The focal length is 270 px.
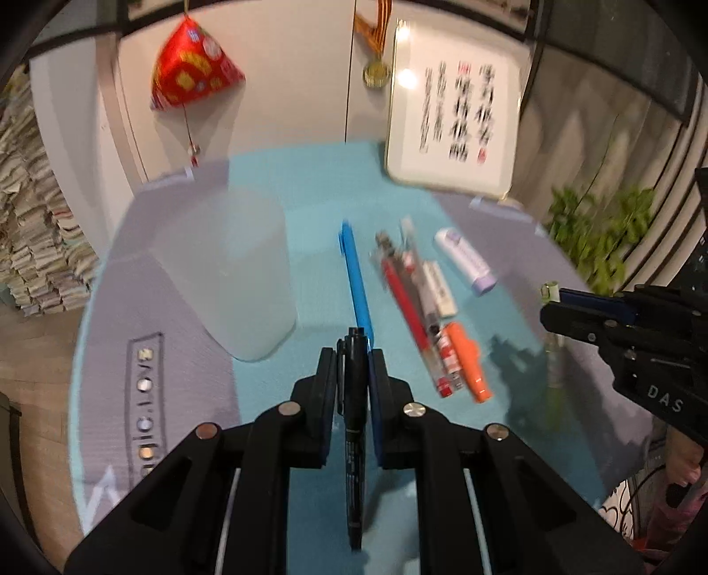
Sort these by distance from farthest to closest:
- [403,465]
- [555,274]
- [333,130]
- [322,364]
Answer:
[333,130] > [555,274] > [322,364] > [403,465]

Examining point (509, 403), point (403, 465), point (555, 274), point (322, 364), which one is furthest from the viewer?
point (555, 274)

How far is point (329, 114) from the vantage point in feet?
1.753

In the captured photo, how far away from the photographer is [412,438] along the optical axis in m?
0.070

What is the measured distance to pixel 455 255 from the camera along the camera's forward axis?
24.6cm

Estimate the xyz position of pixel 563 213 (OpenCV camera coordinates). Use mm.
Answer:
(467, -169, 461)

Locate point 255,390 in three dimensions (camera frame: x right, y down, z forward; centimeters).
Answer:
(-6.8, 7.0, 16.8)

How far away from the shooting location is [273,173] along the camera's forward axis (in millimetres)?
339

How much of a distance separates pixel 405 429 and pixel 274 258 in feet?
0.340

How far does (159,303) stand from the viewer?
0.200 metres

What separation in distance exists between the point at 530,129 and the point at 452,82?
0.639 meters

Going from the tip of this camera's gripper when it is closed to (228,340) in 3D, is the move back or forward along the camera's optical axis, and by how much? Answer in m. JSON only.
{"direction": "forward", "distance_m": 0.025}

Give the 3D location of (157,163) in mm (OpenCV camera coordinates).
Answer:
(-481, -305, 477)

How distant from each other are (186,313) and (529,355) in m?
0.298

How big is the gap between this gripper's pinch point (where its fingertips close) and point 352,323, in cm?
7.8

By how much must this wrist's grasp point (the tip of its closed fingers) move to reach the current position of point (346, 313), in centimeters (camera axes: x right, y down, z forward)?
(-0.7, -1.6, 8.2)

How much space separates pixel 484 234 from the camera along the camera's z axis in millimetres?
292

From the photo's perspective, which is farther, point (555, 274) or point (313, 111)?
point (313, 111)

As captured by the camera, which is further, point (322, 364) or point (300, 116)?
point (300, 116)

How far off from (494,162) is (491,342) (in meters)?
0.267

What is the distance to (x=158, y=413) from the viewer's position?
0.143 metres

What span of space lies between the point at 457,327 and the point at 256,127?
587 mm

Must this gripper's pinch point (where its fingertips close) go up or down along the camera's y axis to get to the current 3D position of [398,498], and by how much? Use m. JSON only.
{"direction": "down", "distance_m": 0.095}

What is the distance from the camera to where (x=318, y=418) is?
0.073 metres

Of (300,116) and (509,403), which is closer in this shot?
(509,403)

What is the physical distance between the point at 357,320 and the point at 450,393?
0.290 ft

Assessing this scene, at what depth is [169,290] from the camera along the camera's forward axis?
209mm
